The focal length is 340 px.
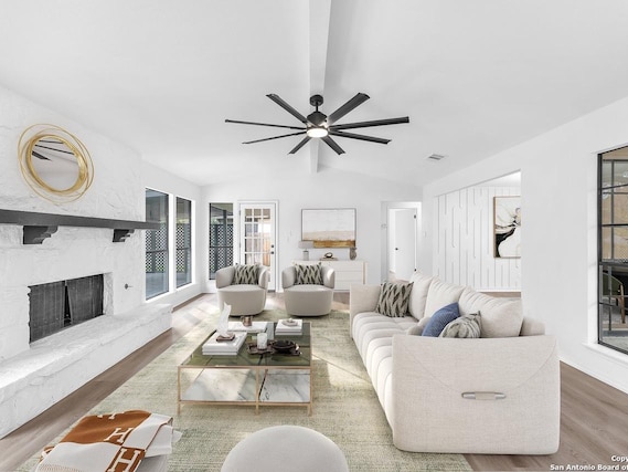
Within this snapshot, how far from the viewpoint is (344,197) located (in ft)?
25.1

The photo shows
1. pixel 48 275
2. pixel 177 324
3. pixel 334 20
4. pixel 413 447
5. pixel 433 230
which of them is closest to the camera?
pixel 413 447

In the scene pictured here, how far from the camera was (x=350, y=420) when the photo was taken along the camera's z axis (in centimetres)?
229

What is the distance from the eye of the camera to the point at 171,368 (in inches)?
125

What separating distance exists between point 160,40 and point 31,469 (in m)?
2.63

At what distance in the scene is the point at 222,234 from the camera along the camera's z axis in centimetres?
768

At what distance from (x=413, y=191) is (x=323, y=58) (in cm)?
551

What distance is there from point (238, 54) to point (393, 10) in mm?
1151

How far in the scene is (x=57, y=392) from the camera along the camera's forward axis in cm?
259

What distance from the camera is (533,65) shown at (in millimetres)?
2496

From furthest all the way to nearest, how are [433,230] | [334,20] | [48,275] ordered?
[433,230] > [48,275] > [334,20]

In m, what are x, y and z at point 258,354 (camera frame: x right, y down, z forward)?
(-0.43, 0.92, 2.63)

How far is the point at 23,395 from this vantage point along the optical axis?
7.50ft

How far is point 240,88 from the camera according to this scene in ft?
10.2

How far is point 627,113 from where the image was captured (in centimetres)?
265

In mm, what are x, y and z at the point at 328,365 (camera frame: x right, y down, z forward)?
(137, 1229, 3231)

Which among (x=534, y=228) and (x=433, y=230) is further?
(x=433, y=230)

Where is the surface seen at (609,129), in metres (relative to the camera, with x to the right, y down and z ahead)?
(2.46, -0.88, 2.81)

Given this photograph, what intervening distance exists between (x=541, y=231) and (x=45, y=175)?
4864mm

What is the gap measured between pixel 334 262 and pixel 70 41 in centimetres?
565

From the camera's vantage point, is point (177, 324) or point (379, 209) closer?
point (177, 324)

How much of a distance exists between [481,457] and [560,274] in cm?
226

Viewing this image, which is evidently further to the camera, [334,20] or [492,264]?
[492,264]
